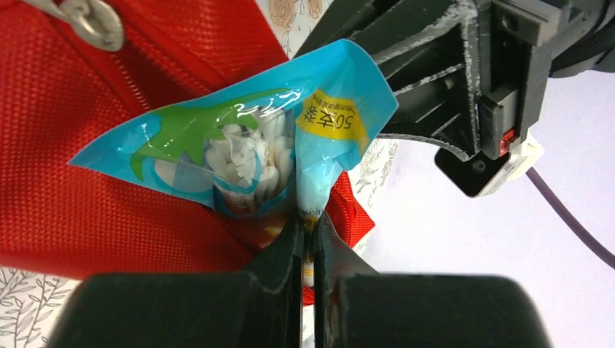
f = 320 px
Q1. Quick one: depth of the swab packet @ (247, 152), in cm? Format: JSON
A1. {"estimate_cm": 11.0}

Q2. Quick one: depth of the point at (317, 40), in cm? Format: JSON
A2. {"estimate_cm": 11.9}

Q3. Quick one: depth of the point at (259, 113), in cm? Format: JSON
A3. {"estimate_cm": 10.7}

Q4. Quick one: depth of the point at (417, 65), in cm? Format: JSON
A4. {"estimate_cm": 11.8}

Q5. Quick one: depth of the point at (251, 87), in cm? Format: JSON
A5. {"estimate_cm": 10.4}

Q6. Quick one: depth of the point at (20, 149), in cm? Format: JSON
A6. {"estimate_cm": 10.7}

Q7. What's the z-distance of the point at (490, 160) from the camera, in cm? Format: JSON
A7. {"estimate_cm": 18.9}

